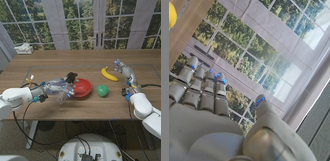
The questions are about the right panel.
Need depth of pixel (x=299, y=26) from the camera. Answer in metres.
0.808 metres
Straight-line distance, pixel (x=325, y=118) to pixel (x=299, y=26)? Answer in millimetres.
1094 millimetres
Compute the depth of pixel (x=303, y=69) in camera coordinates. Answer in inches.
33.3 inches
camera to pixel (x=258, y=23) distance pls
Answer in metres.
0.702 metres
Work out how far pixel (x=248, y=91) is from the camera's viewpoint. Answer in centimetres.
71.3 centimetres
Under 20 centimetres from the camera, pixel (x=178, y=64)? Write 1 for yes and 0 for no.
0
